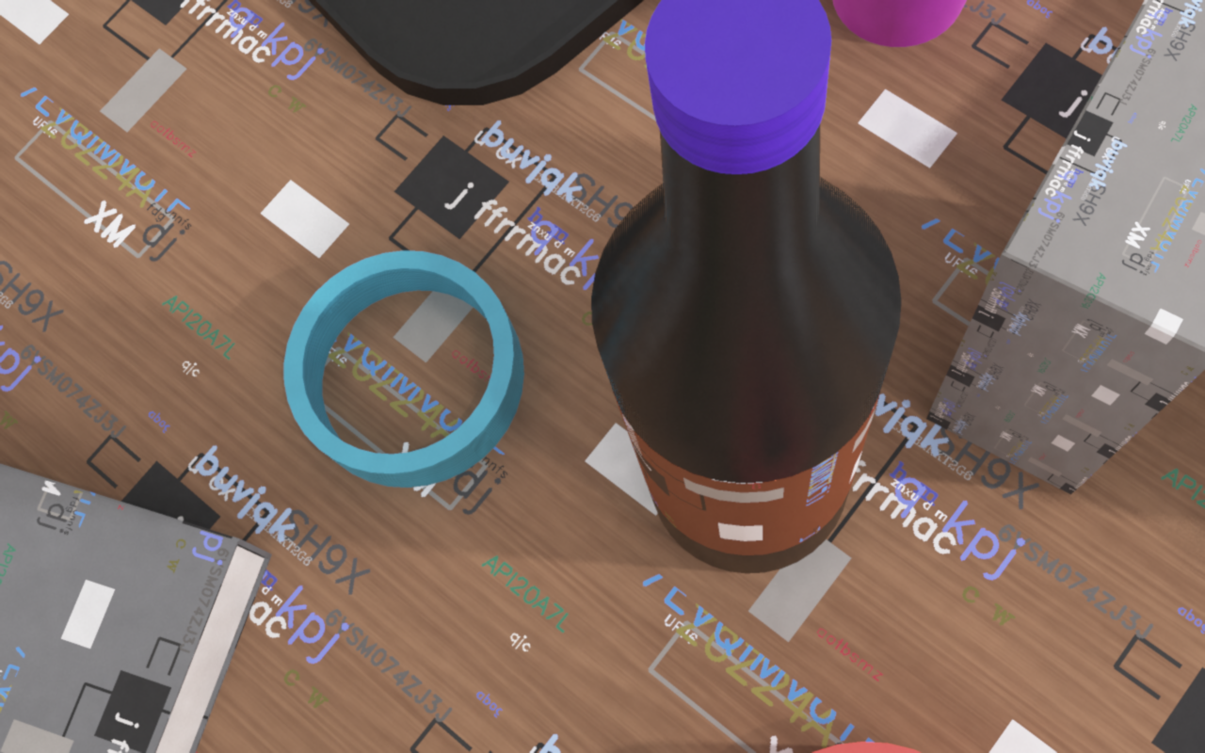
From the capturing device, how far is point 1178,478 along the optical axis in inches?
18.61

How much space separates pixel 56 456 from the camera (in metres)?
0.527

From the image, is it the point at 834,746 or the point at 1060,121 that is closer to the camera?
the point at 834,746

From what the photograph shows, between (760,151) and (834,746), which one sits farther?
(834,746)

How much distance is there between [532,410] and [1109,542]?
222mm

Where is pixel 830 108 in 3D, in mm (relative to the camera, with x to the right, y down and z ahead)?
(95, -112, 535)

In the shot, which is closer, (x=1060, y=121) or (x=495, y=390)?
(x=495, y=390)

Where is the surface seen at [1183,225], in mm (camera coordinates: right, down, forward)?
(152, -39, 335)

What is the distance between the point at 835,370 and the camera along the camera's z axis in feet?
0.957

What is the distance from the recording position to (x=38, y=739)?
1.500 feet

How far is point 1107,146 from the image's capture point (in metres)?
0.344

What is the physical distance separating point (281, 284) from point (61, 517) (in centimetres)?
12.8

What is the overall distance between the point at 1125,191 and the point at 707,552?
0.628 feet

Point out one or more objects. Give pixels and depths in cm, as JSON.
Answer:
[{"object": "bottle", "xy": [745, 291], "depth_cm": 26.4}]

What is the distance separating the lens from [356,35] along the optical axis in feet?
1.823

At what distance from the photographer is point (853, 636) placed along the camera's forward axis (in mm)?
469

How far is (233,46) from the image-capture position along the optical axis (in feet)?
1.897

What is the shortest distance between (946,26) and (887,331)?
280 mm
